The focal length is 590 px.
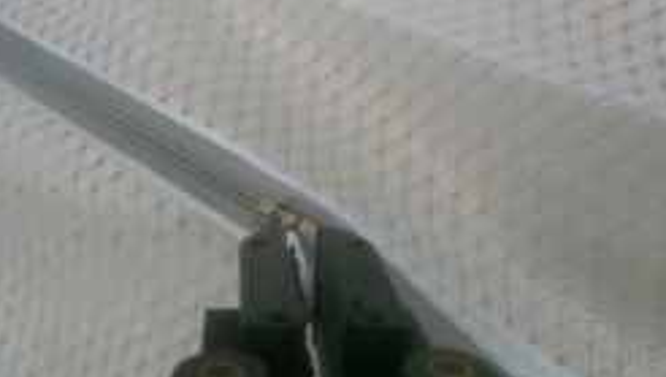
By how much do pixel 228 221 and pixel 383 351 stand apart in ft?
0.303

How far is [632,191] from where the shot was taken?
13.7 cm

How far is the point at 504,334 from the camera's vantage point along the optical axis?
0.447 ft

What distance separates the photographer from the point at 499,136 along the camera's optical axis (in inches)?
6.03

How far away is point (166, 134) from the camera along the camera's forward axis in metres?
0.172

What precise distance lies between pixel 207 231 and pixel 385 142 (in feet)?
0.179

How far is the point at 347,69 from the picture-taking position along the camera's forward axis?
6.76 inches

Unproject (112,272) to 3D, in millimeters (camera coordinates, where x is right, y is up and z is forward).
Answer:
(-64, -24, 163)

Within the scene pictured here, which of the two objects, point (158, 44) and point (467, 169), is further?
point (158, 44)

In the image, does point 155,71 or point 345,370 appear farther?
point 155,71

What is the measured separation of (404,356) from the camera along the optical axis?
0.077 meters

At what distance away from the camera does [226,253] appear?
0.159m

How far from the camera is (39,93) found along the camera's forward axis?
182 mm

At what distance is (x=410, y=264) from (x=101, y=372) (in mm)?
89

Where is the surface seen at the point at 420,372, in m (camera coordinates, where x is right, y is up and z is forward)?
(0.010, -0.022, 0.070)

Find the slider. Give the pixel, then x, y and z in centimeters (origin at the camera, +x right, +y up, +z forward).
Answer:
(280, 212), at (-1.4, -0.6, 15.3)

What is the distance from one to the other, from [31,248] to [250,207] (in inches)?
2.73
